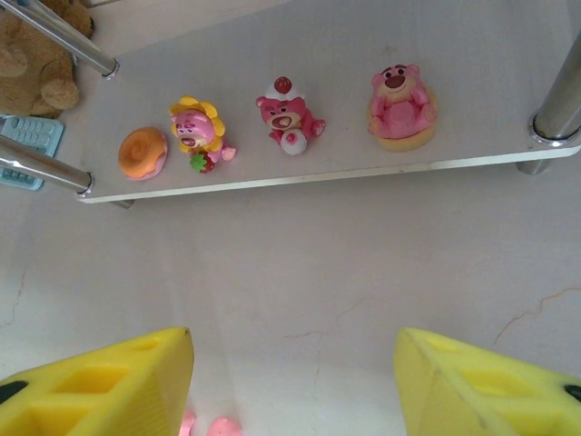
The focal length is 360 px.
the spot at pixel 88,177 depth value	411 millimeters
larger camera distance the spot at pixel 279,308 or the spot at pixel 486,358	the spot at pixel 279,308
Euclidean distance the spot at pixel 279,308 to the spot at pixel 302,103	196 millimeters
